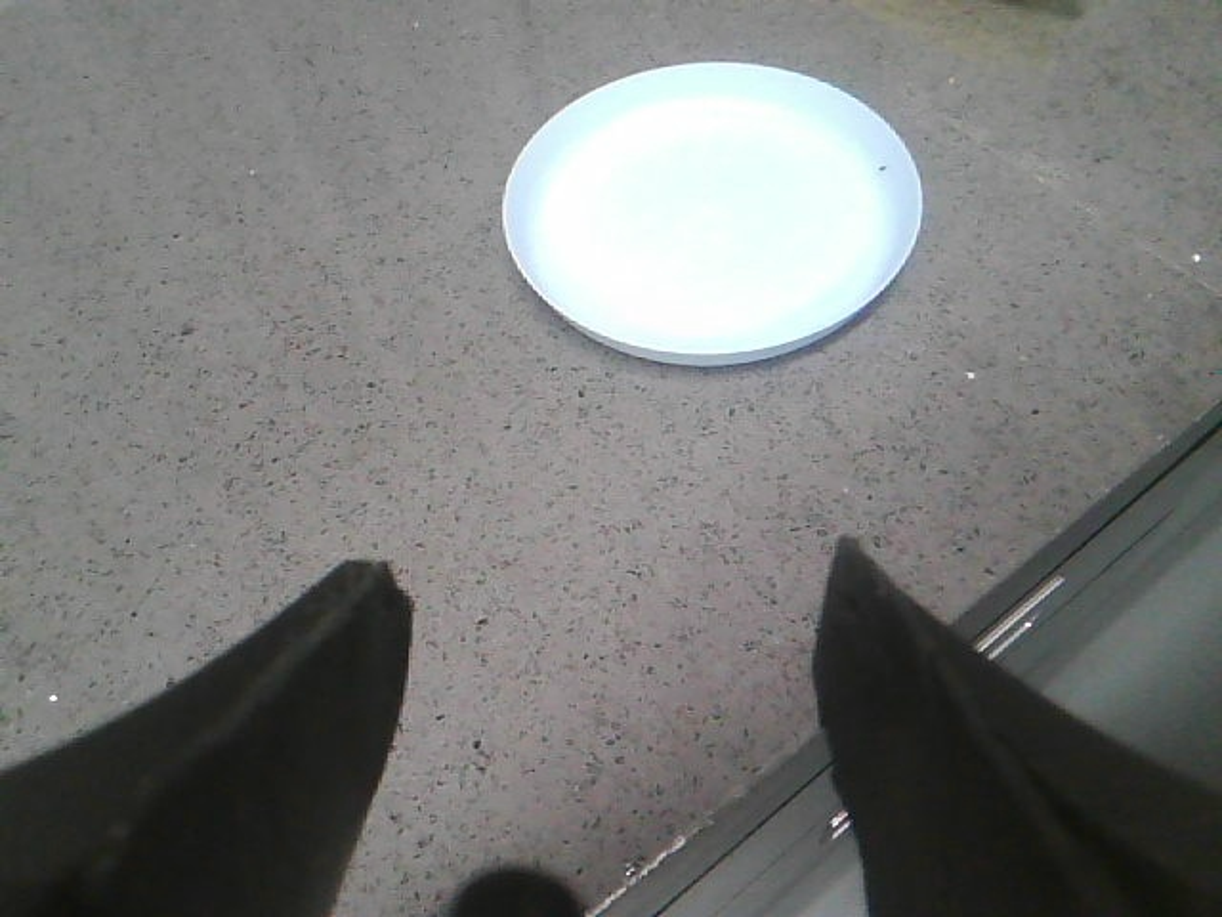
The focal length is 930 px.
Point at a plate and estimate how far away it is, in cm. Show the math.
Position in the image: (707, 214)
Edge pixels: (503, 213), (919, 213)
Apparent span = 919 - 503 = 416 px
Real span ≈ 18.2 cm
Distance = focal length · real span / apparent span = 930 · 18.2 / 416 = 40.7 cm
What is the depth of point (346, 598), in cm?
10.1
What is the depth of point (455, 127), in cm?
48.7
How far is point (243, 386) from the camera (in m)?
0.400
